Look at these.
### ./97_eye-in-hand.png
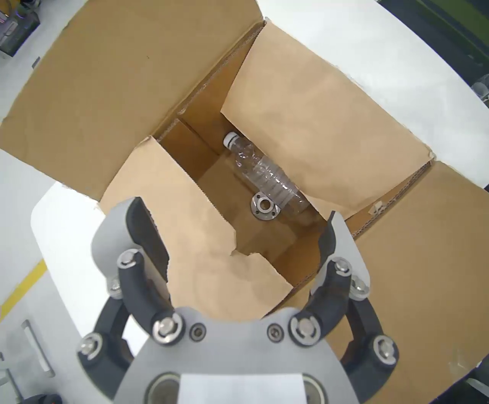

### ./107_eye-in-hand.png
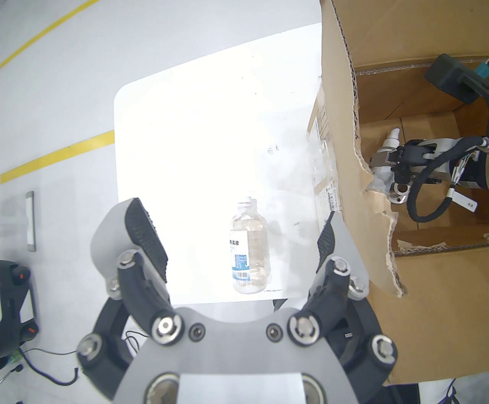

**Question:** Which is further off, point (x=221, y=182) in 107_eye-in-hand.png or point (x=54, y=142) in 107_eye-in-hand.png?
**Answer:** point (x=54, y=142) in 107_eye-in-hand.png

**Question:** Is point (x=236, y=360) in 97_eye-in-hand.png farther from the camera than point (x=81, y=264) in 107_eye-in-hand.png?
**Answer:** nope

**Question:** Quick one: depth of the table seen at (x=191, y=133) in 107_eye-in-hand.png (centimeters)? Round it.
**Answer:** about 44 cm

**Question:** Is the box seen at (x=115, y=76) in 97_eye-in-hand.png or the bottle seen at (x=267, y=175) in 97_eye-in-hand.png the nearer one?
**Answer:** the box

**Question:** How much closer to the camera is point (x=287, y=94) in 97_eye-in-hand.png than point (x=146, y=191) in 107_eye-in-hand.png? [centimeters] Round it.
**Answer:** 25 cm

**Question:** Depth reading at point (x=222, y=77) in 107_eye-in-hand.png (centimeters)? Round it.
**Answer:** about 43 cm

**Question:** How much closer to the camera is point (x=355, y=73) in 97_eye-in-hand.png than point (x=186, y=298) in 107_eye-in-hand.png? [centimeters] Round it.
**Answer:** 10 cm

